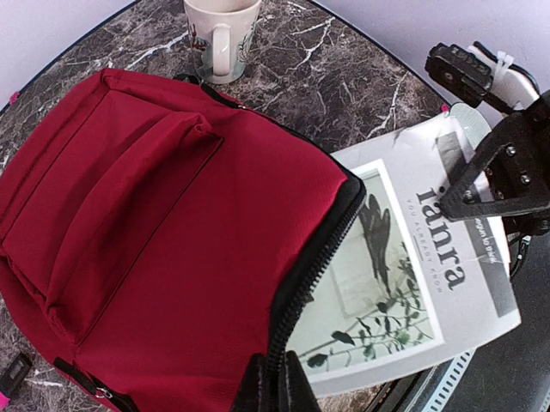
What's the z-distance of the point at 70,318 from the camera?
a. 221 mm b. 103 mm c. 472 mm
a
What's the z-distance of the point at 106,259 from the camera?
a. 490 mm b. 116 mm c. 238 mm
c
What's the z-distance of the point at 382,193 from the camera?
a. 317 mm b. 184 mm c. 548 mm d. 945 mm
b
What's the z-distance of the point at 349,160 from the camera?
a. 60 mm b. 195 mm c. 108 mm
b
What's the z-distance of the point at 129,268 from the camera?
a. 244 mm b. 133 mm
a
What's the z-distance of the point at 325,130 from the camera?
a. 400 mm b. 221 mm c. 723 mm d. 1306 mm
a
